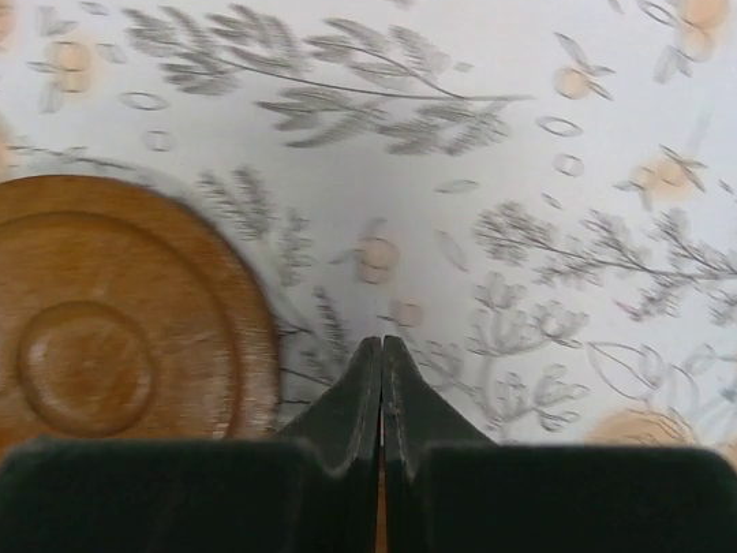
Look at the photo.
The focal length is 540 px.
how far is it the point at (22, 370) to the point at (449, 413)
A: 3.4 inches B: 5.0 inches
B
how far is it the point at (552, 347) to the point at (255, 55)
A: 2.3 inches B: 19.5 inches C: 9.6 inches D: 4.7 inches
D
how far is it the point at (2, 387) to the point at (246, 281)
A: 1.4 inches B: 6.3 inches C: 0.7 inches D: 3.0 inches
D
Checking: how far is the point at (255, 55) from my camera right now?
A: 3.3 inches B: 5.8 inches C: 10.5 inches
B
